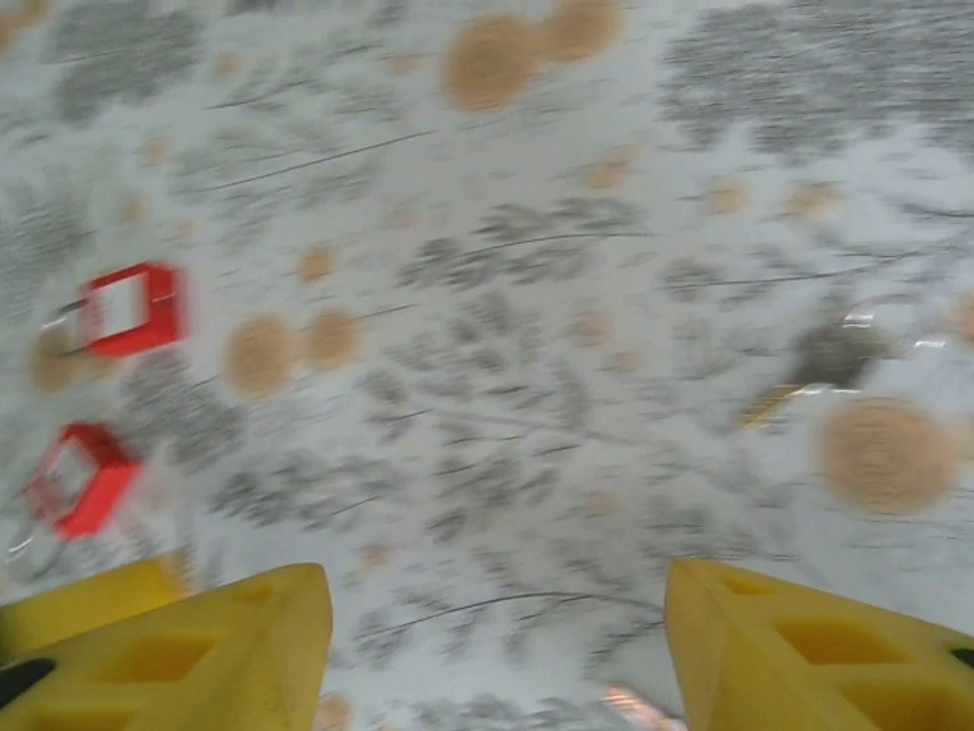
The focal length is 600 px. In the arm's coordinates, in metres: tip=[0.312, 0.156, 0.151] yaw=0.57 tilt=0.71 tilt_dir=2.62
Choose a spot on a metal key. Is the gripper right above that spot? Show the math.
Metal key: pixel (837, 351)
Where the gripper would land: (630, 521)
Error right in the picture ~ 0.074 m
Error up in the picture ~ 0.057 m
Picture right, in the arm's axes = (cos(yaw), sin(yaw)) = (cos(0.57), sin(0.57)) = (0.842, 0.540)
Picture up, in the arm's axes = (-sin(yaw), cos(yaw)) = (-0.540, 0.842)
Move = error right * picture right + error up * picture up = 0.074 * (0.842, 0.540) + 0.057 * (-0.540, 0.842) = (0.032, 0.088) m
Goal = tip + move = (0.312, 0.156) + (0.032, 0.088) = (0.344, 0.244) m
Distance to move = sqrt(0.032**2 + 0.088**2) = 0.094 m
Lined up (within 0.02 m)? 0.094 >= 0.02, so no
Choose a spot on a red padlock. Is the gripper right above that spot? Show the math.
Red padlock: pixel (85, 471)
Where the gripper would land: (630, 521)
Error right in the picture ~ -0.258 m
Error up in the picture ~ 0.022 m
Picture right, in the arm's axes = (cos(yaw), sin(yaw)) = (cos(0.57), sin(0.57)) = (0.842, 0.540)
Picture up, in the arm's axes = (-sin(yaw), cos(yaw)) = (-0.540, 0.842)
Move = error right * picture right + error up * picture up = -0.258 * (0.842, 0.540) + 0.022 * (-0.540, 0.842) = (-0.229, -0.121) m
Goal = tip + move = (0.312, 0.156) + (-0.229, -0.121) = (0.083, 0.035) m
Distance to move = sqrt((-0.229)**2 + (-0.121)**2) = 0.259 m
Lined up (within 0.02 m)? 0.259 >= 0.02, so no
